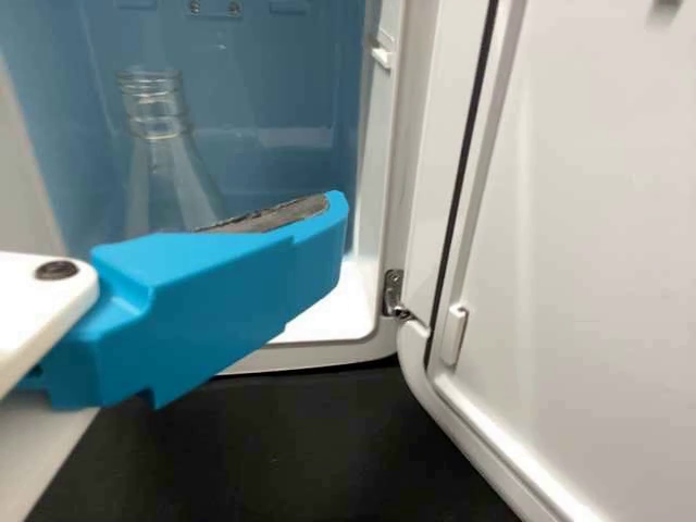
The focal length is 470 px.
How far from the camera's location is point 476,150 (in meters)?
0.193

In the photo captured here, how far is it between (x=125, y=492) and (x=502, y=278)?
0.212 m

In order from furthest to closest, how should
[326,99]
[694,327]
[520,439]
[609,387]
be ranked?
[326,99]
[520,439]
[609,387]
[694,327]

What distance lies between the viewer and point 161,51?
0.380 meters

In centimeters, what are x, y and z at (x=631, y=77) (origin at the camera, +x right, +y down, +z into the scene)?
(8.5, -5.4, 14.1)

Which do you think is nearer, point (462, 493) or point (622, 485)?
point (622, 485)

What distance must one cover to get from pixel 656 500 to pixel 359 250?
21.8 centimetres

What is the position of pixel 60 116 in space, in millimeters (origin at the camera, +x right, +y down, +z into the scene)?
(-191, -98, 324)

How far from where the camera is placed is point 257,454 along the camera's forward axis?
26.1 centimetres

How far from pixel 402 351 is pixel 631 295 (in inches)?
5.73

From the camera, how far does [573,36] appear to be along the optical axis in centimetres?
15.2

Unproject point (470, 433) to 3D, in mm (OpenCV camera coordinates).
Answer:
(65, 88, 245)

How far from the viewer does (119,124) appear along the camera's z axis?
401mm

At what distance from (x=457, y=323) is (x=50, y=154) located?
274 mm

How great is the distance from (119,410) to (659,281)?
27.8cm

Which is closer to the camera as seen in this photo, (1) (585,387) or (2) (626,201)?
(2) (626,201)

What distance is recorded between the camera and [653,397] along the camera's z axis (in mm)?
160

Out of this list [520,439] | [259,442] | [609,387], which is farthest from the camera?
[259,442]

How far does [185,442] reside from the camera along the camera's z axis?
26.6 cm

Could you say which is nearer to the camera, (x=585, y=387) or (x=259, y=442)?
(x=585, y=387)

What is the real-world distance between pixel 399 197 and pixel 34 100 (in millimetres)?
232

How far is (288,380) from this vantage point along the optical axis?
304mm

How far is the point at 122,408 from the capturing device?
283 millimetres
